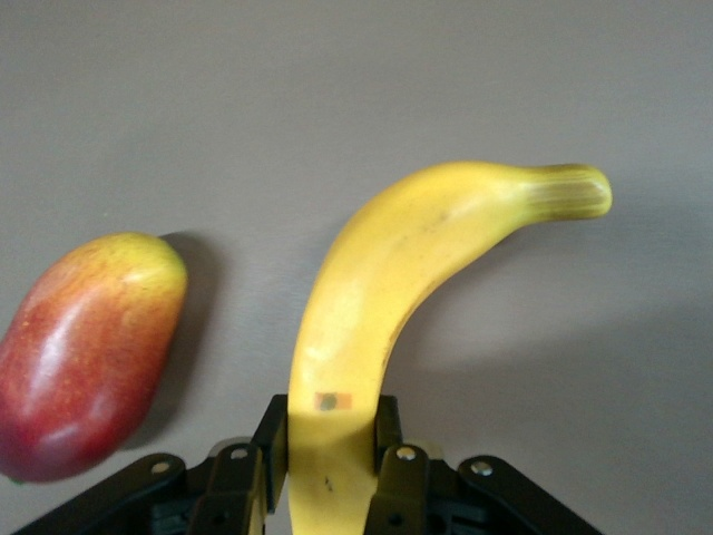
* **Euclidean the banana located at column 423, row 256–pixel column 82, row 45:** 8.9 inches
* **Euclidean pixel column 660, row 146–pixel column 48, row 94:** 11.8 inches
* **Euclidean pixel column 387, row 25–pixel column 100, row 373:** 7.6 inches
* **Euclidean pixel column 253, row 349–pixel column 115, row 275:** 2.7 inches
